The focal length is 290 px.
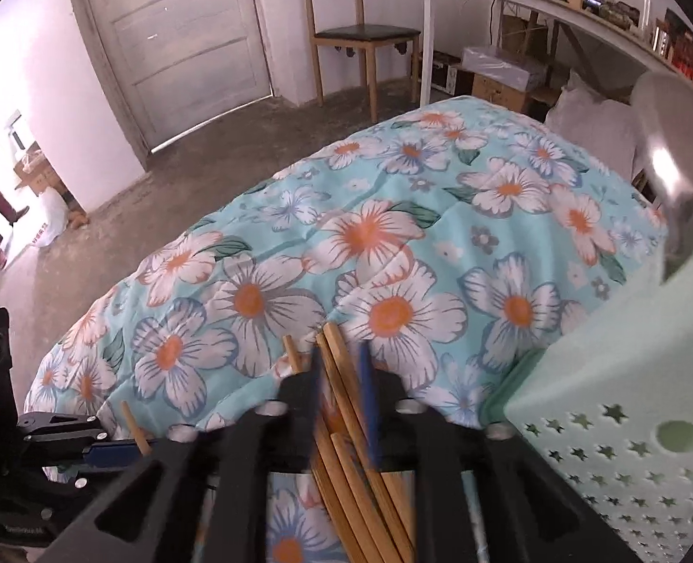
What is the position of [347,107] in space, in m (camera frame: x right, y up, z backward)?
(0.010, 0.874, -1.290)

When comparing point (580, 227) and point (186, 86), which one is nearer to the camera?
point (580, 227)

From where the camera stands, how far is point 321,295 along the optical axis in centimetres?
14.4

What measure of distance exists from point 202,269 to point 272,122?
54.10 inches

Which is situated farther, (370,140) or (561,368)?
(370,140)

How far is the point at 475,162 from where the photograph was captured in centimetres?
20.0

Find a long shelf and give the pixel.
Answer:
(555,9)

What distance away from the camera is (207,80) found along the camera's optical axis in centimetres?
116.5

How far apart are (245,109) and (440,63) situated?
1.147m

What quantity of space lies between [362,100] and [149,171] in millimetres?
1160

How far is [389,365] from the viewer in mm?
125

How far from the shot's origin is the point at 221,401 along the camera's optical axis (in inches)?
4.88

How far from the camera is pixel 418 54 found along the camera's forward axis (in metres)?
1.094

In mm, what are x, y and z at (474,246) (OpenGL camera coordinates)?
(72, 20, -154)

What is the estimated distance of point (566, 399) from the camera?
0.066 m

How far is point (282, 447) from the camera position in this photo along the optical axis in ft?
0.223

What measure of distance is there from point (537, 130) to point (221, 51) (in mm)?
1588

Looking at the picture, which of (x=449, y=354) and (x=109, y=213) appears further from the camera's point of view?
(x=109, y=213)

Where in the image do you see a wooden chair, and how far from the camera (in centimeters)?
[365,37], 86.6 centimeters
